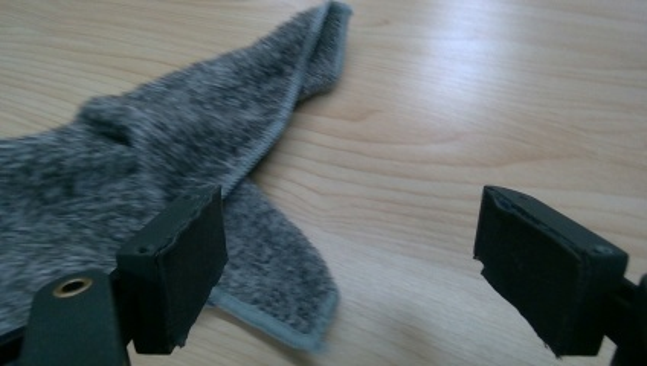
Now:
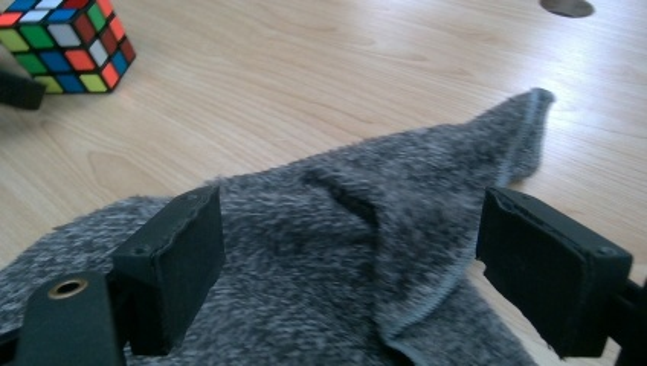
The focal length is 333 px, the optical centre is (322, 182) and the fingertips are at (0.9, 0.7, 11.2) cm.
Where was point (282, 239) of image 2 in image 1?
[40, 183]
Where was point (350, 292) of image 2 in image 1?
[136, 225]
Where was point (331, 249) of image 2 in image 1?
[106, 185]
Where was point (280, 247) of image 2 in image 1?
[44, 194]
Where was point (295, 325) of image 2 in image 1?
[54, 265]
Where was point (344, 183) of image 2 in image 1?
[100, 114]
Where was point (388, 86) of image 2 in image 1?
[208, 29]
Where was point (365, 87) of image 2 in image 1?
[183, 34]
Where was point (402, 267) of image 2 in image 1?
[163, 183]
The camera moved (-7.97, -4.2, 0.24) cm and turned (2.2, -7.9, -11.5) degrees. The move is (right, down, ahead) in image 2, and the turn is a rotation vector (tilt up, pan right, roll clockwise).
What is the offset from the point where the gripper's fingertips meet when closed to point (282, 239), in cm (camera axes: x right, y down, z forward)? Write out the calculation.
Same point in image 1: (40, 183)
Lens distortion: small
With the camera's turn undone = (40, 183) rotated by (-2.2, 7.9, 11.5) degrees = (115, 149)
Shift in x = 115 - 282 = -167 px
Pixels from centre = 115 - 322 = -207 px
Depth = (focal length · move right - pixels from centre · move ahead) / shift = (333 · (-7.97) - (-207) · 0.24) / (-167) = (-2654.01 - (-49.68)) / (-167) = -2604.33 / (-167) = 15.6 cm
Right of the camera = (x - centre x) · depth / focal length = (282 - 322) · 15.6 / 333 = -1.9 cm
Down from the camera = (y - centre y) · depth / focal length = (239 - 182) · 15.6 / 333 = 2.7 cm
From the fingertips = (right, down, depth) - fingertips = (-1.9, 2.7, 15.6) - (0.9, 0.7, 11.2) = (-2.8, 2.0, 4.4) cm
Between the fingers? no
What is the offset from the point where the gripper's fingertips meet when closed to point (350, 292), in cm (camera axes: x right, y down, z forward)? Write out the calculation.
Same point in image 1: (136, 225)
Lens distortion: small
With the camera's turn undone = (136, 225) rotated by (-2.2, 7.9, 11.5) degrees = (186, 203)
Shift in x = 186 - 350 = -164 px
Pixels from centre = 186 - 322 = -136 px
Depth = (focal length · move right - pixels from centre · move ahead) / shift = (333 · (-7.97) - (-136) · 0.24) / (-164) = (-2654.01 - (-32.64)) / (-164) = -2621.37 / (-164) = 16.0 cm
Right of the camera = (x - centre x) · depth / focal length = (350 - 322) · 16.0 / 333 = 1.3 cm
Down from the camera = (y - centre y) · depth / focal length = (292 - 182) · 16.0 / 333 = 5.3 cm
From the fingertips = (right, down, depth) - fingertips = (1.3, 5.3, 16.0) - (0.9, 0.7, 11.2) = (0.4, 4.6, 4.8) cm
Between the fingers? no
